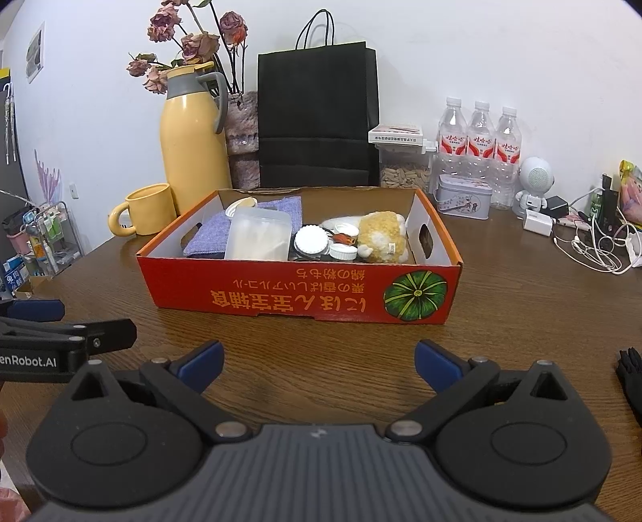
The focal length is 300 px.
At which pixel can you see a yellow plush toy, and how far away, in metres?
(381, 237), 0.313 metres

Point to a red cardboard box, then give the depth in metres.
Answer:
(281, 292), 0.275 metres

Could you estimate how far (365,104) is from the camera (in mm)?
496

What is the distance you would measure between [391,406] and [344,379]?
4.6cm

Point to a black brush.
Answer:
(631, 376)

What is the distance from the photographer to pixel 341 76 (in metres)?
0.49

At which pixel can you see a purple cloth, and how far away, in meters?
[208,237], 0.336 meters

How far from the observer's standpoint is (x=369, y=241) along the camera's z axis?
31.6 centimetres

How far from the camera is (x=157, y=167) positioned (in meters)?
0.90

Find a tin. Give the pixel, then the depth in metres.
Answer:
[463,196], 0.499 metres

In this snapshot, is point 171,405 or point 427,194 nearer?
point 171,405

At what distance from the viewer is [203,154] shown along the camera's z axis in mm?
520

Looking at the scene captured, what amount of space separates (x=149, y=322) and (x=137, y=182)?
37.32 inches

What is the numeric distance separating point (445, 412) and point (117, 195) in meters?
1.40

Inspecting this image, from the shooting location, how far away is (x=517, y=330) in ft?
0.85

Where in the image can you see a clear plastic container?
(259,234)

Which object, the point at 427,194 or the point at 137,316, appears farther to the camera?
the point at 427,194

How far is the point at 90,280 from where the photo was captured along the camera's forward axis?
374mm

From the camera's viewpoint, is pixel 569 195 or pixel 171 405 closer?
pixel 171 405

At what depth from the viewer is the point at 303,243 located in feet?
1.08

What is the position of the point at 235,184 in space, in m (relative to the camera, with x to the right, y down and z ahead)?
(-0.207, -0.203, 0.689)

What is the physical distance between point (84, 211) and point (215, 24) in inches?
49.32

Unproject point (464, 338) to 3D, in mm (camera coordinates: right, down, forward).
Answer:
(140, 67, 261)
